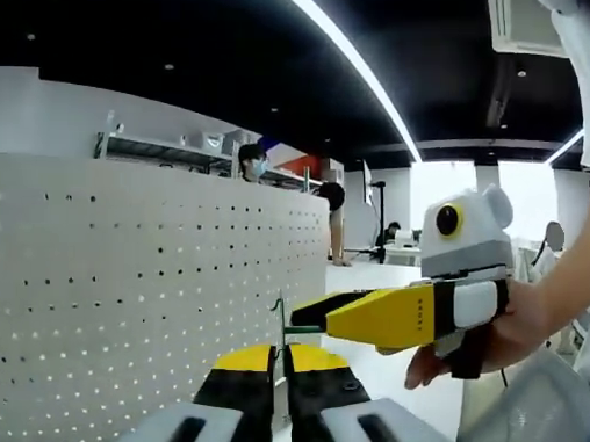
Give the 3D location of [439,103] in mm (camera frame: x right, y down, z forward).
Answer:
(2308, -1847, 3065)

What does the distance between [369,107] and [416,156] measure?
2098 mm

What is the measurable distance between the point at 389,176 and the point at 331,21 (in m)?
4.540

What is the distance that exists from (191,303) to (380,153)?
574.5 centimetres

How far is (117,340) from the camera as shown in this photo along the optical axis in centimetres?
18.4

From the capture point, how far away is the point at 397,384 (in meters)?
0.384

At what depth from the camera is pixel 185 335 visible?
25.5 cm

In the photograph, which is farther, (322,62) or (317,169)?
(317,169)

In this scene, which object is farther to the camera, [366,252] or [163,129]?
[163,129]

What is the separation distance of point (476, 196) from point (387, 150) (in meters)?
5.501

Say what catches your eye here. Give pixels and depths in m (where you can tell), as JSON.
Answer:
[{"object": "white tabletop", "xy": [412, 398], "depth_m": 0.330}, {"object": "white perforated mounting plate", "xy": [110, 294], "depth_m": 0.185}, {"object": "small green hook assembly", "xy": [285, 330]}]

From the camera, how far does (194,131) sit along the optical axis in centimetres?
285.2

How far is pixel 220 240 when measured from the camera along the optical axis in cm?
30.3

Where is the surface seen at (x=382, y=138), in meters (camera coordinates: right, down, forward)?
(1.802, -1.676, 4.596)

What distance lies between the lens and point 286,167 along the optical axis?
14.477 ft

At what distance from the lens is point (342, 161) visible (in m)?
5.624

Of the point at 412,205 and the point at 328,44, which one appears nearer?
the point at 328,44

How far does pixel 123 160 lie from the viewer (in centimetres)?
209.8
